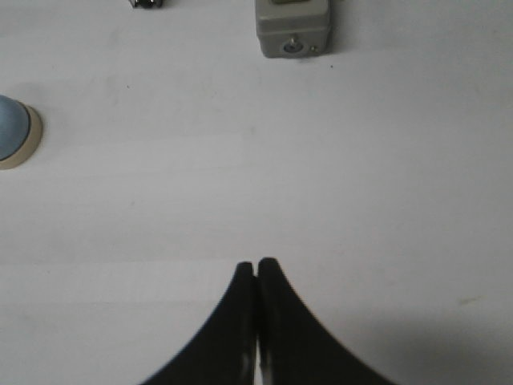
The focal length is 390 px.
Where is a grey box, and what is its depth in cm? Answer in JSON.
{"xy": [292, 27], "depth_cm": 31.8}
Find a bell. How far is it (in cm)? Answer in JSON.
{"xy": [16, 132], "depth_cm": 33.4}
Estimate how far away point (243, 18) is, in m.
0.375
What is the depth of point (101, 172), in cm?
34.1
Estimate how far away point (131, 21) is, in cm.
38.7
